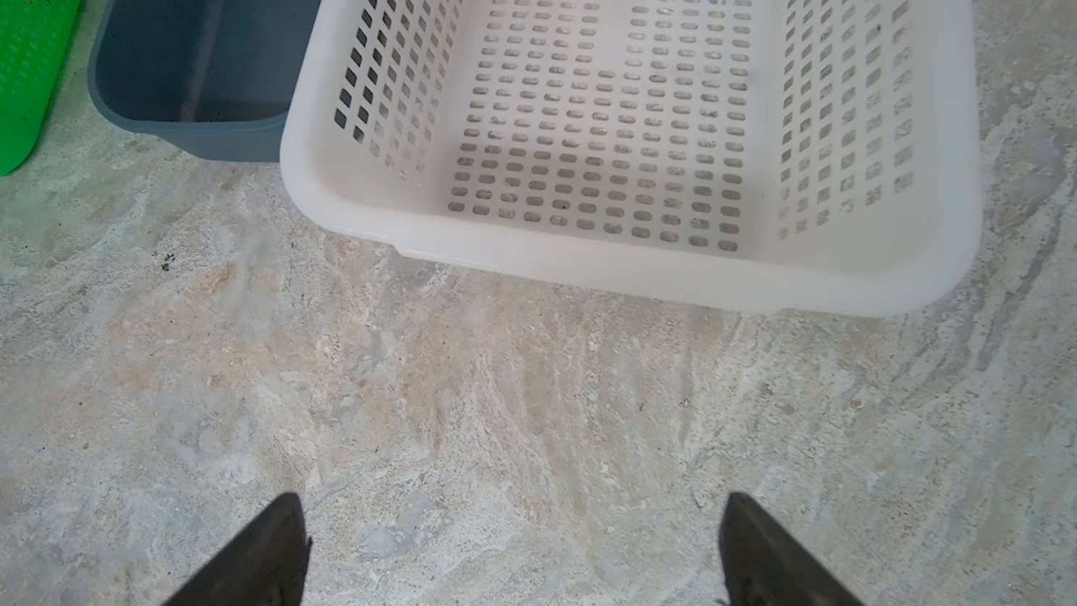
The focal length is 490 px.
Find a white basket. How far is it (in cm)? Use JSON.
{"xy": [660, 264], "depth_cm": 17.7}
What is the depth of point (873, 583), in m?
0.23
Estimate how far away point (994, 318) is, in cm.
25.1
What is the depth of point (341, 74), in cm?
22.6
